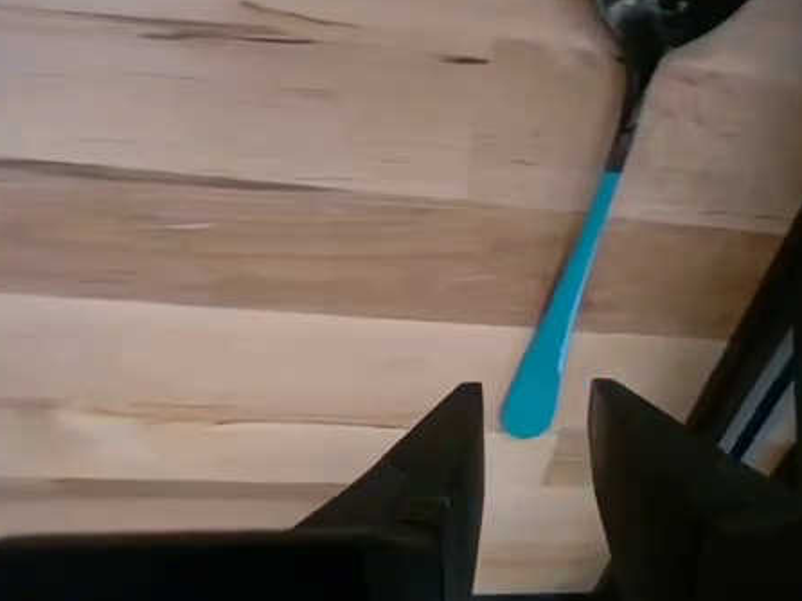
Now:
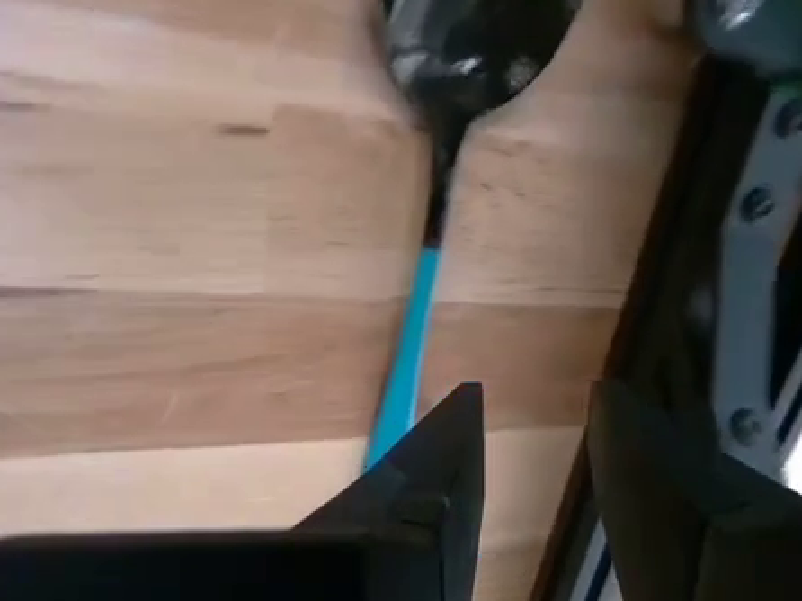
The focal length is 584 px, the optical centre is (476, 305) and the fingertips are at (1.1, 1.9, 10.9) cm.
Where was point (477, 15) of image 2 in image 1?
out of view
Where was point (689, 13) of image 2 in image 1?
out of view
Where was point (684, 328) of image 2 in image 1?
out of view
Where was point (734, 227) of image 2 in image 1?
out of view
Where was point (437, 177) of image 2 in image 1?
[628, 106]
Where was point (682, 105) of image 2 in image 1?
out of view
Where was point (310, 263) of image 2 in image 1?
[504, 177]
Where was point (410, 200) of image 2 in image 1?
[598, 125]
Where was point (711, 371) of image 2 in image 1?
out of view
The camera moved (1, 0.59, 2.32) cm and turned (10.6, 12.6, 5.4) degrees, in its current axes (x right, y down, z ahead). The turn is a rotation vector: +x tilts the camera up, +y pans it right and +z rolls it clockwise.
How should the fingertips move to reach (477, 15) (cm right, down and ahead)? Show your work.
Same point in image 1: out of view, so can't triangulate
Depth ≈ 12.1 cm
Right of the camera = (x - centre x) * depth / focal length = (477 - 476) * 12.1 / 584 = 0.0 cm
Down from the camera = (y - centre y) * depth / focal length = (15 - 305) * 12.1 / 584 = -6.0 cm
Offset = (right, down, depth) - fingertips = (0.0, -6.0, 12.1) - (1.1, 1.9, 10.9) = (-1.1, -7.9, 1.2) cm
Between the fingers? no
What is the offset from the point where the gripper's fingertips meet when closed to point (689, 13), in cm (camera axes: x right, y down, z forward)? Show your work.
Same point in image 1: out of view, so can't triangulate
Depth ≈ 11.9 cm
Right of the camera = (x - centre x) * depth / focal length = (689 - 476) * 11.9 / 584 = 4.3 cm
Down from the camera = (y - centre y) * depth / focal length = (13 - 305) * 11.9 / 584 = -6.0 cm
Offset = (right, down, depth) - fingertips = (4.3, -6.0, 11.9) - (1.1, 1.9, 10.9) = (3.2, -7.9, 1.0) cm
Between the fingers? no
